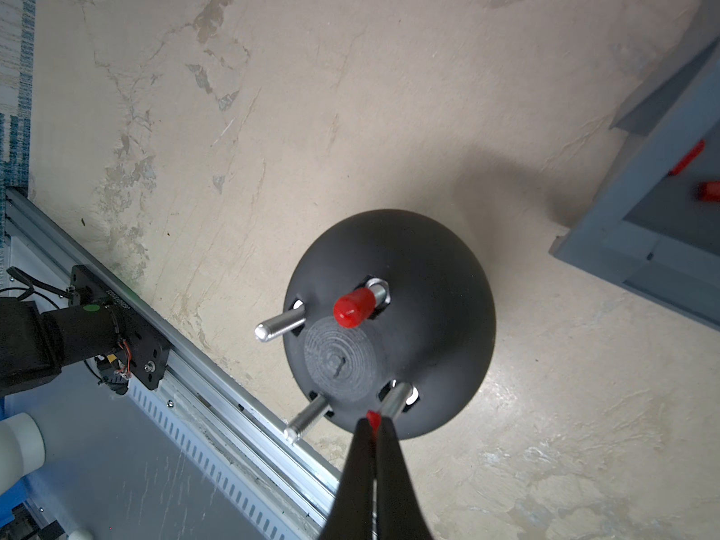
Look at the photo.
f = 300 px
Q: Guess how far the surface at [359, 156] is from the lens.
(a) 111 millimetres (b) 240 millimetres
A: b
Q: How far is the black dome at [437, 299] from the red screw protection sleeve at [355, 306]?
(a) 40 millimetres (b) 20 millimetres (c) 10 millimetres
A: a
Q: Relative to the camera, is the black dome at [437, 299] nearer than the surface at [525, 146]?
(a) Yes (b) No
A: a
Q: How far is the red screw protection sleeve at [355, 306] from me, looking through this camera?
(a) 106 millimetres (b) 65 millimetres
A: a
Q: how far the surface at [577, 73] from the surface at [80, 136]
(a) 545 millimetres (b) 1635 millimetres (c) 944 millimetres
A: a
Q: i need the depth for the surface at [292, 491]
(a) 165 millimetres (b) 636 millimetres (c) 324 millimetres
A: c
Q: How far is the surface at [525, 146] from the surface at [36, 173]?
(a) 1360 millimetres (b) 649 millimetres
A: b
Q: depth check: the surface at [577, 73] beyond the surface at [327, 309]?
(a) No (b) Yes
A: b
